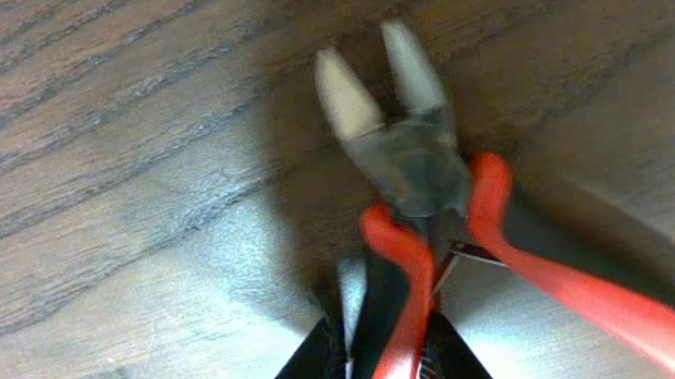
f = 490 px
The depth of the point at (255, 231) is 9.1 centimeters.
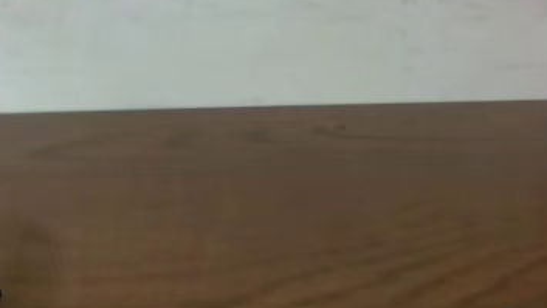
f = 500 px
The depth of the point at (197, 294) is 34.1 centimeters.
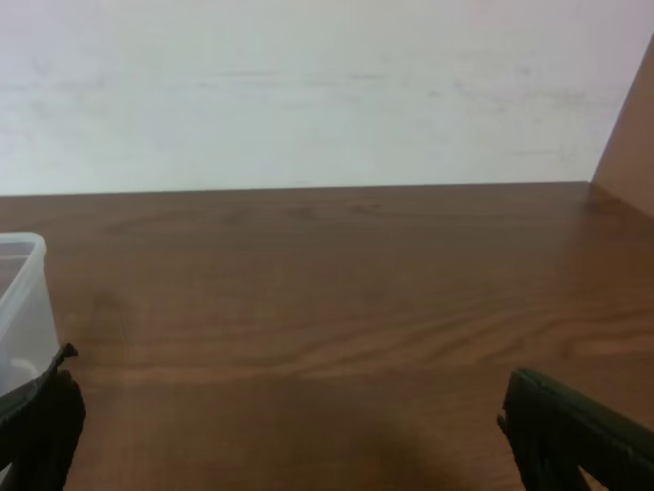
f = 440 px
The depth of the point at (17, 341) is 23.8 centimeters.
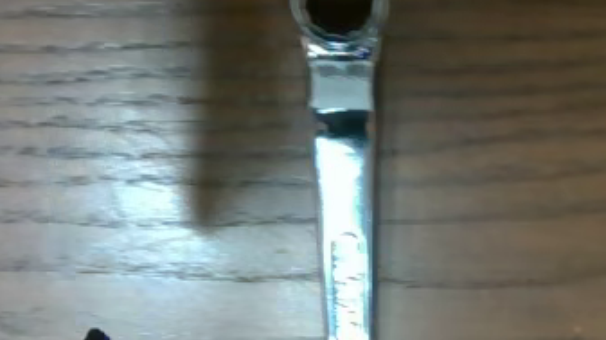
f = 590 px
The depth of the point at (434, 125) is 10.9 centimeters.
